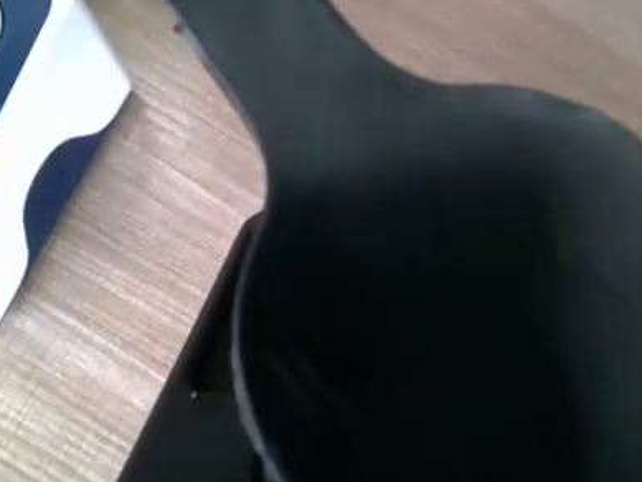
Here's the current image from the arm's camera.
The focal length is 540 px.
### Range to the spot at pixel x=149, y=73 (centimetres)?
22.4 cm

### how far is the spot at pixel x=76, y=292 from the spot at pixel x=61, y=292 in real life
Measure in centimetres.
0.5 cm

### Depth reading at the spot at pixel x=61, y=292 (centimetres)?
19.8 cm

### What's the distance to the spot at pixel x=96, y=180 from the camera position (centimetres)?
20.9 cm

